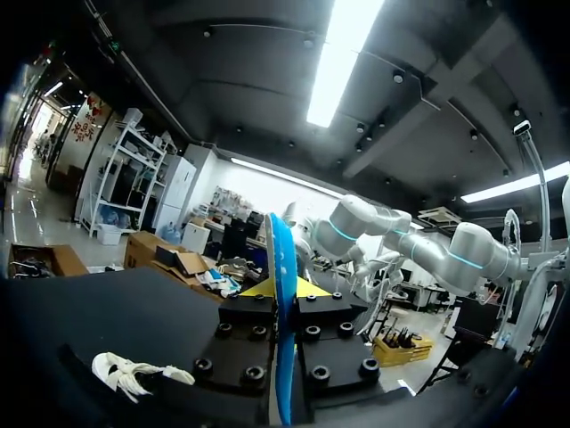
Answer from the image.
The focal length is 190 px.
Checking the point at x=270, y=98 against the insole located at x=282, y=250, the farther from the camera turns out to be the point at x=270, y=98.
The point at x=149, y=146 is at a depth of 2.53 metres.
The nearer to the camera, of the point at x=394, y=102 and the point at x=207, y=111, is the point at x=394, y=102.
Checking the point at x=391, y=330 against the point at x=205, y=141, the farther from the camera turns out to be the point at x=205, y=141.
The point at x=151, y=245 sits 1.38 metres from the camera.
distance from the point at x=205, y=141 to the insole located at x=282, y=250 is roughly 5.49 metres
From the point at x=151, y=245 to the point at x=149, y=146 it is 2.18 metres.
